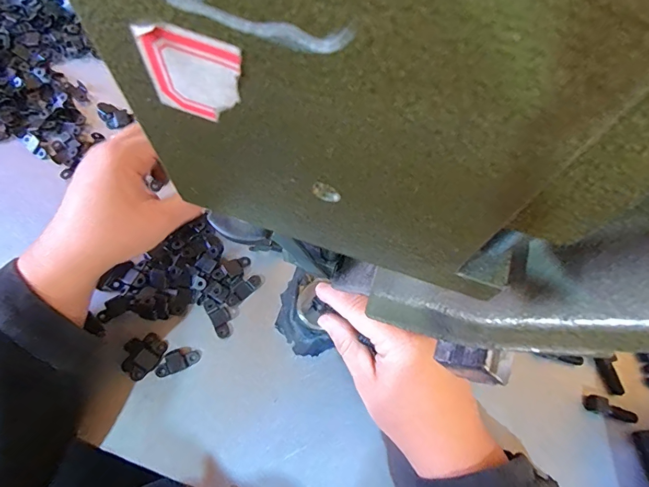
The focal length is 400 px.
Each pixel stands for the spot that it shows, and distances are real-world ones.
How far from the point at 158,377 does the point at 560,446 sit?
316 millimetres

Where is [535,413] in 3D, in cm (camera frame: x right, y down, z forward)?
(16.6, 13.4, 31.7)

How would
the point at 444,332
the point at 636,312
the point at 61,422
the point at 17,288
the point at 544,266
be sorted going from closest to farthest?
the point at 636,312 < the point at 544,266 < the point at 444,332 < the point at 17,288 < the point at 61,422

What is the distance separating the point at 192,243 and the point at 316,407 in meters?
0.17

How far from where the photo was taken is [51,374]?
0.29 m

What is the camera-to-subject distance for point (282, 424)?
0.31m

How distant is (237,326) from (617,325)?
281mm

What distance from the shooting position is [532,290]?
0.389ft

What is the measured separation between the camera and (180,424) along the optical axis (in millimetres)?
308

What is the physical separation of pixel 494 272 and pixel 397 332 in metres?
0.14

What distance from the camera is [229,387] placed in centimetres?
31.9

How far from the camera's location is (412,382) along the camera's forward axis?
0.23 m

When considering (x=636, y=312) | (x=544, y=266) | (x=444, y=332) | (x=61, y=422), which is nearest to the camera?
(x=636, y=312)

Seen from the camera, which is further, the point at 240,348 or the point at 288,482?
the point at 240,348

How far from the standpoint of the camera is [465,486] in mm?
228

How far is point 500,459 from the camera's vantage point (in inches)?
9.47

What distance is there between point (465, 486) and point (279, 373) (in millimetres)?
153

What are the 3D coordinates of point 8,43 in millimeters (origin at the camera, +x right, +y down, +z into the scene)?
(-342, -217, 436)

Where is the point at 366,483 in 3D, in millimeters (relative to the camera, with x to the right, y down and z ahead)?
(30, 176, 295)

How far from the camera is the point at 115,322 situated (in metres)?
0.33

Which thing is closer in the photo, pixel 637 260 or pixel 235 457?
pixel 637 260

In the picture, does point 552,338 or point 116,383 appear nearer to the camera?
point 552,338

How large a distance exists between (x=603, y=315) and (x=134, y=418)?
0.32 meters
